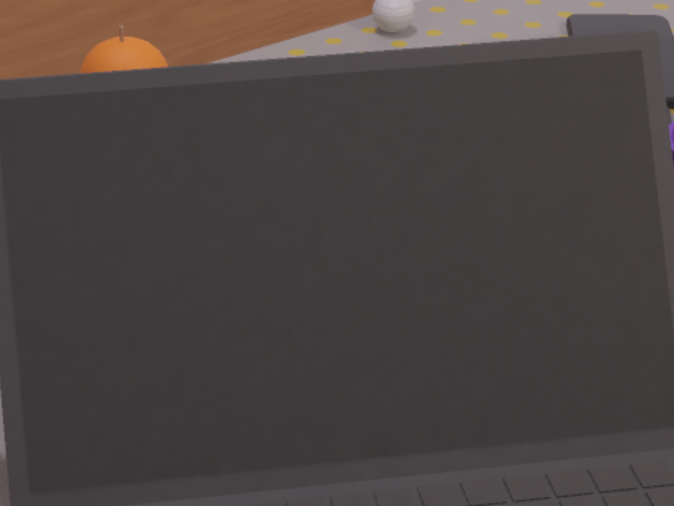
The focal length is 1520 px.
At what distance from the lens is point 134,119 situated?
2.165 ft

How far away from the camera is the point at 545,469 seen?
0.670 m

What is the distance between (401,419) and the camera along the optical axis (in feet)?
2.186

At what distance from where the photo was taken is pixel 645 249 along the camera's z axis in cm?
69.1

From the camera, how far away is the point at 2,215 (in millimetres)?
647

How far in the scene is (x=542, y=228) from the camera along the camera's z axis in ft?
2.245

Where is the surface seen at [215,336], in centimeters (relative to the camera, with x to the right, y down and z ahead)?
(-5.3, 3.6, 65.7)

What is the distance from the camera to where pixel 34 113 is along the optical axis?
65.3 centimetres

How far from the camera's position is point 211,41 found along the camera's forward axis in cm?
139.2

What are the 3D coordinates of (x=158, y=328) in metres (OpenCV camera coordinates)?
(-0.077, 0.033, 0.653)
